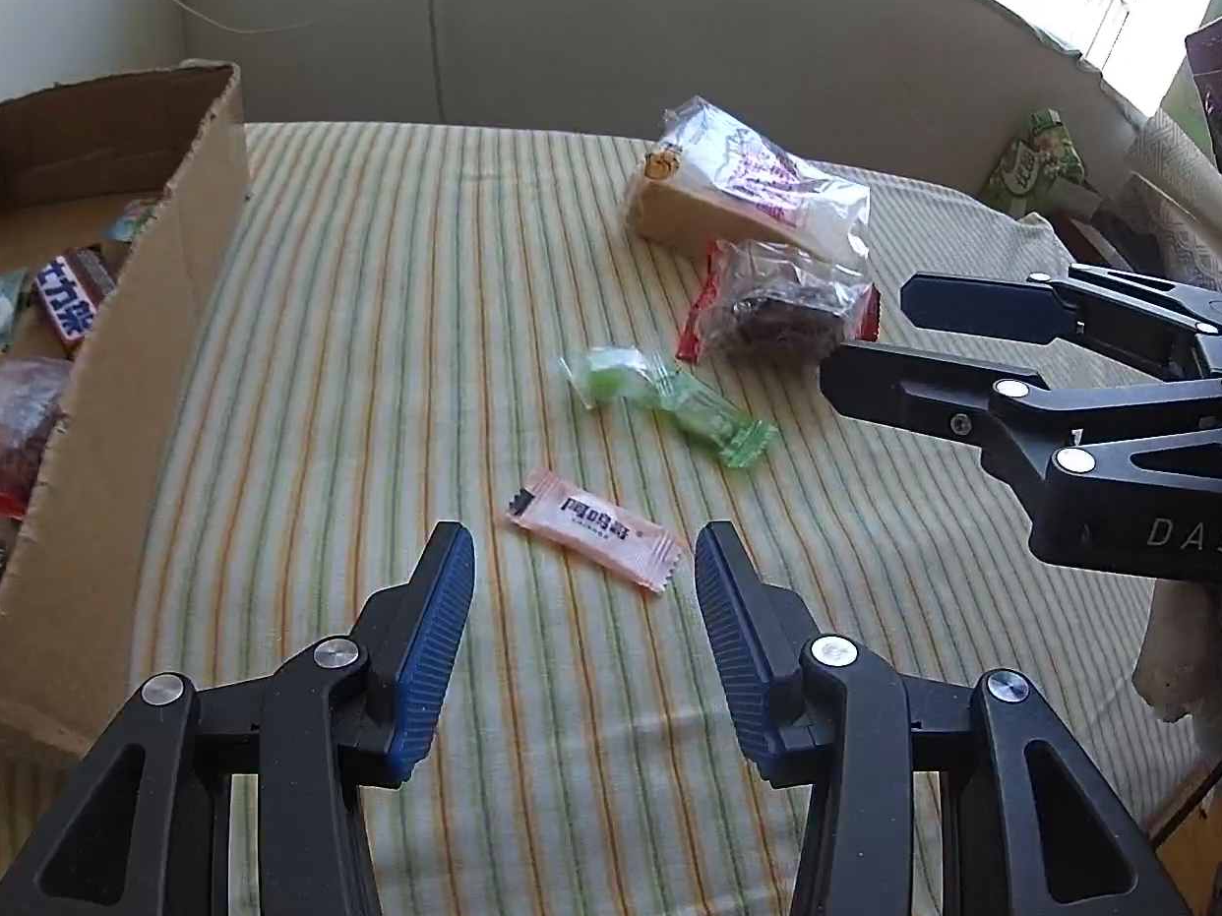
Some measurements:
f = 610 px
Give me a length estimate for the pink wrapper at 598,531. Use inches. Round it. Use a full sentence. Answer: Physically, the pink wrapper at 598,531 is about 2 in in length.
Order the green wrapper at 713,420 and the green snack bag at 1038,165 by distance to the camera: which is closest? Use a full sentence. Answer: Between the green wrapper at 713,420 and the green snack bag at 1038,165, the lens is nearest to the green wrapper.
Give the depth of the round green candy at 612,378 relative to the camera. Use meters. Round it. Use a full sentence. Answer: Looking through the camera, the round green candy at 612,378 is about 0.20 m away.
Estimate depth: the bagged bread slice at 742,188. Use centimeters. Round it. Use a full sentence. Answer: From where the picture was taken, the bagged bread slice at 742,188 is about 25 cm away.
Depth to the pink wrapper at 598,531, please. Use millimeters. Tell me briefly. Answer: The pink wrapper at 598,531 sits 170 mm from the camera.
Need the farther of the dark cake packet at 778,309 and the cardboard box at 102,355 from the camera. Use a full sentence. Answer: Of the pair the dark cake packet at 778,309 and the cardboard box at 102,355, the one farther out is the dark cake packet.
